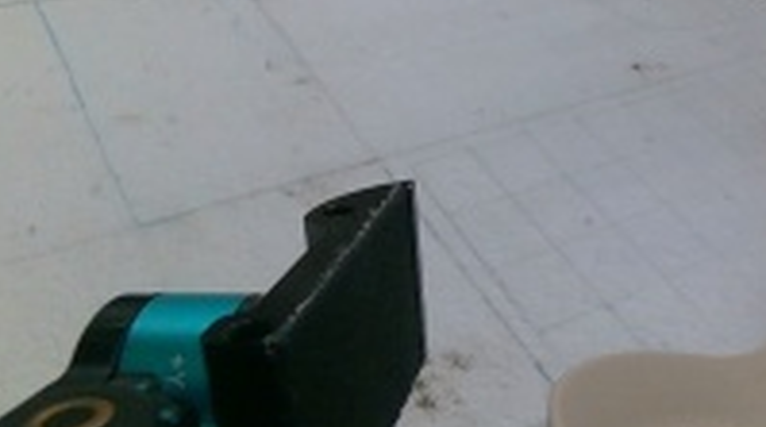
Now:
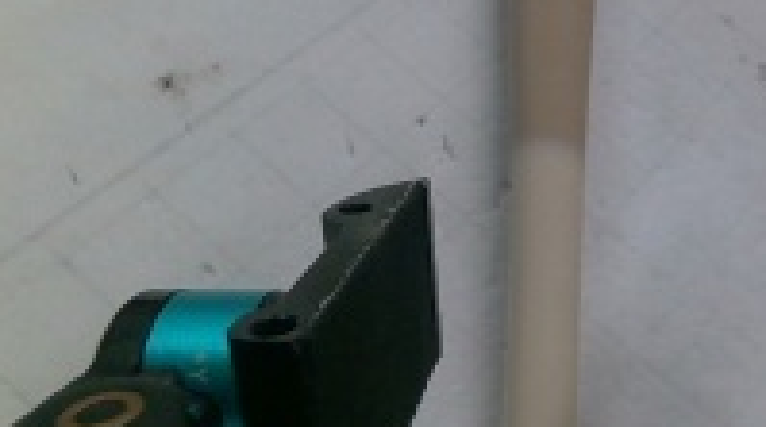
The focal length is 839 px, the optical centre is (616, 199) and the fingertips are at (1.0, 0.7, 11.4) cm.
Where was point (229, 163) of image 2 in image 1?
[667, 102]
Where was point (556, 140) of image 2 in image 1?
out of view
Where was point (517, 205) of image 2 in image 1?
out of view
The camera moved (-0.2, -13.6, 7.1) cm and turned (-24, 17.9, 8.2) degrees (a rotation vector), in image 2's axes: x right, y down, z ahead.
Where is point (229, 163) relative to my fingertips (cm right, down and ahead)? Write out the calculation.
Same point in image 1: (667, 102)
Lens distortion: small
With the camera's turn undone = (667, 102) rotated by (24, -17.9, -8.2) degrees = (337, -297)
Shift in y = -297 - 163 = -460 px
Pixels from centre = -297 - 199 = -496 px
Depth = (focal length * move down - pixels from centre * move ahead) / shift = (839 * (-13.6) - (-496) * 7.1) / (-460) = (-11410.4 - (-3521.6)) / (-460) = -7888.8 / (-460) = 17.1 cm
Right of the camera = (x - centre x) * depth / focal length = (229 - 616) * 17.1 / 839 = -7.9 cm
Down from the camera = (y - centre y) * depth / focal length = (163 - 199) * 17.1 / 839 = -0.7 cm
From the fingertips = (right, down, depth) - fingertips = (-7.9, -0.7, 17.1) - (1.0, 0.7, 11.4) = (-8.9, -1.4, 5.7) cm
Would closing now pinch that exact spot? no
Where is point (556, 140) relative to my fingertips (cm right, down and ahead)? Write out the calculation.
Same point in image 1: out of view, so can't triangulate
Estimated depth: about 18.4 cm
Right of the camera = (x - centre x) * depth / focal length = (556 - 616) * 18.4 / 839 = -1.3 cm
Down from the camera = (y - centre y) * depth / focal length = (140 - 199) * 18.4 / 839 = -1.3 cm
From the fingertips = (right, down, depth) - fingertips = (-1.3, -1.3, 18.4) - (1.0, 0.7, 11.4) = (-2.3, -2.0, 7.0) cm
Would closing now pinch that exact spot? no
